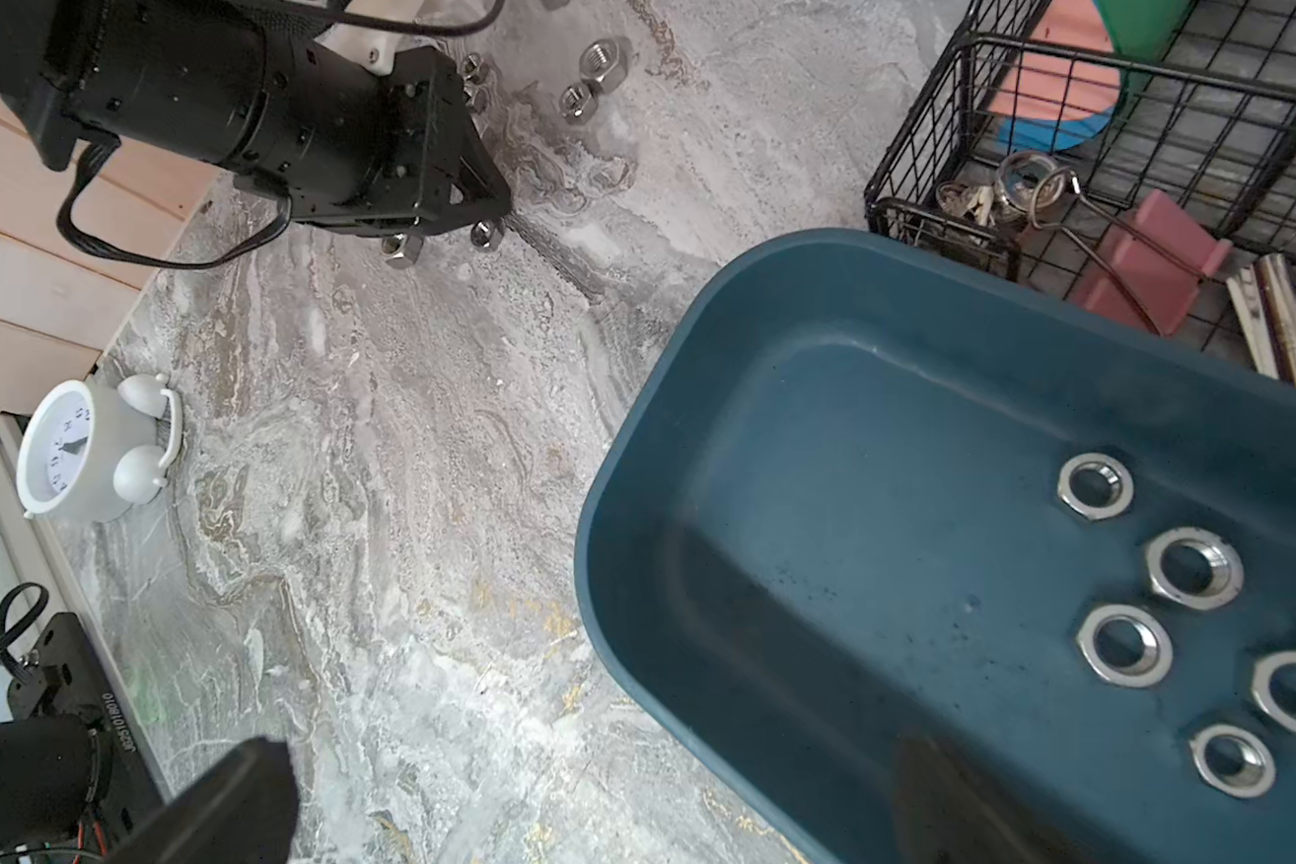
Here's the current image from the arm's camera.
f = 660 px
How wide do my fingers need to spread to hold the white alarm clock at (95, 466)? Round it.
12 centimeters

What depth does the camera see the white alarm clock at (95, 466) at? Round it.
43 centimeters

